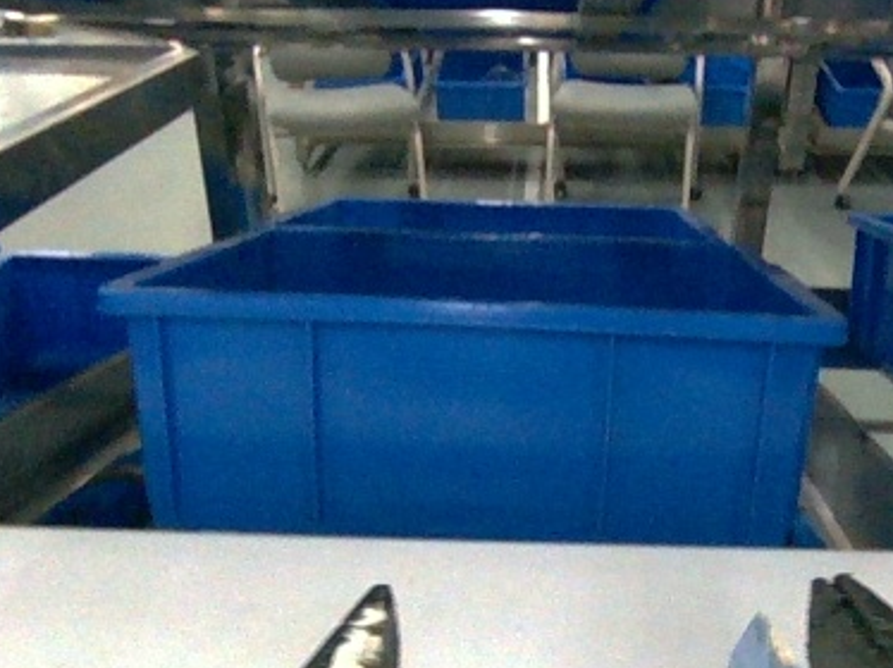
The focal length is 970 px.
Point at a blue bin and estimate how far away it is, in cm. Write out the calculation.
Location: (345, 380)
Edge pixels: (136, 372), (814, 398)
Span in the image = √((814 − 136)² + (398 − 372)²) = 678 px
True span ≈ 43.5 cm
Distance = focal length × true span / span in the image = 970 × 43.5 / 678 = 62.2 cm
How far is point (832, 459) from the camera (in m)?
0.831
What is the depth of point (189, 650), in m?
0.496
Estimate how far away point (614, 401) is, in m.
0.614
